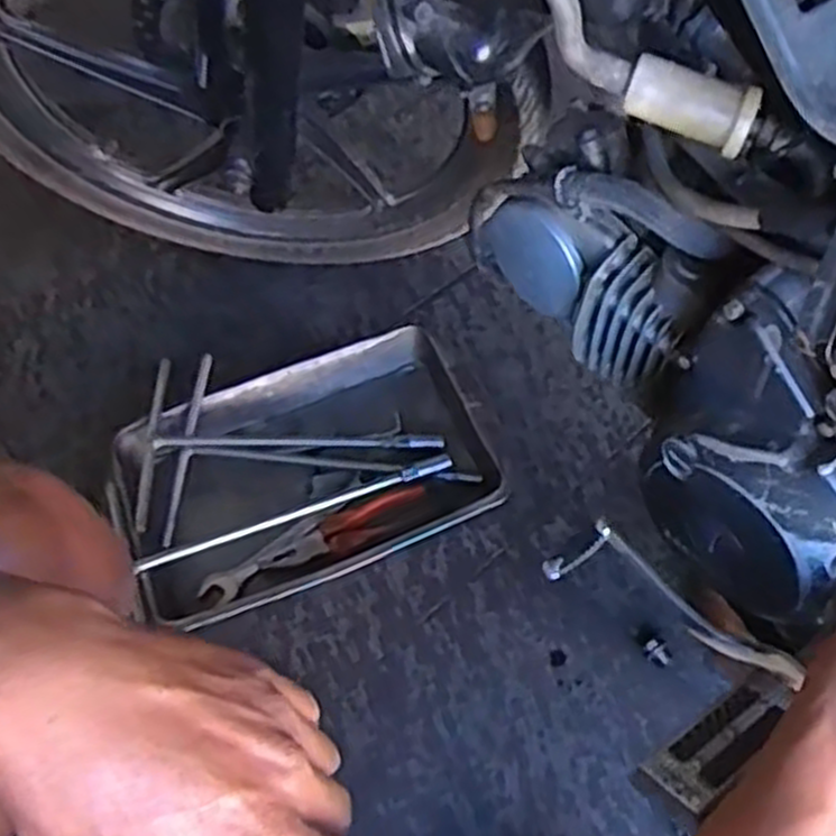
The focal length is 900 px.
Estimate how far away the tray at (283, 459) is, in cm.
87.2
